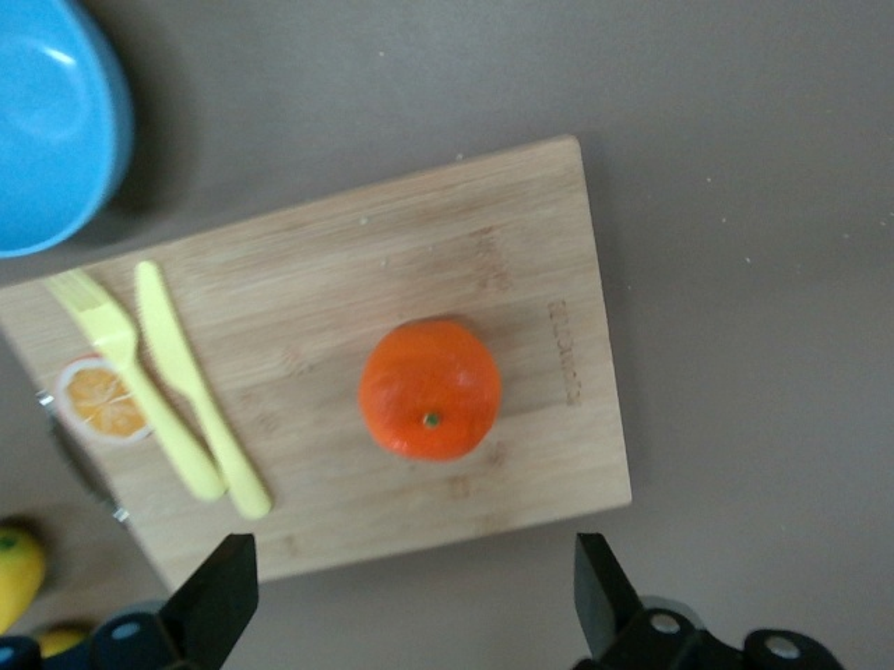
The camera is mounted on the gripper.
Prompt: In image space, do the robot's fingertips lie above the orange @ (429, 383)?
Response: No

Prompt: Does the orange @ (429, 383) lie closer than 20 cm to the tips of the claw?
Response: Yes

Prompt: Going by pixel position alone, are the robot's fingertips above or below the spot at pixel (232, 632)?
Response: Above

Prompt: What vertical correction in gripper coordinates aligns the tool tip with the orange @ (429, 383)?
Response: Up 3.4 cm

